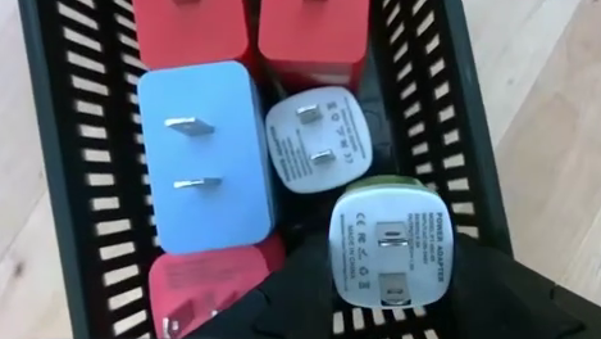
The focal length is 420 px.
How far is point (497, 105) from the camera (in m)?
0.163
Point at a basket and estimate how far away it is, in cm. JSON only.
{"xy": [99, 191], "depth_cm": 12.0}
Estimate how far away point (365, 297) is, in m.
0.096
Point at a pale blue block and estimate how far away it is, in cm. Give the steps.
Position in the image: (215, 217)
Edge pixels: (195, 65), (219, 249)
Apparent span = √((219 − 195)² + (249 − 65)²) = 186 px
Actual span ≈ 4.5 cm
Distance = focal length × actual span ÷ apparent span = 420 × 4.5 ÷ 186 = 10.2 cm
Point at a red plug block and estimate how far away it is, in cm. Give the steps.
Position in the image: (313, 43)
Edge pixels: (262, 10), (368, 17)
Apparent span = √((368 − 262)² + (17 − 10)²) = 106 px
Actual span ≈ 2.7 cm
Distance = focal length × actual span ÷ apparent span = 420 × 2.7 ÷ 106 = 10.7 cm
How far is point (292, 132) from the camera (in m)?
0.118
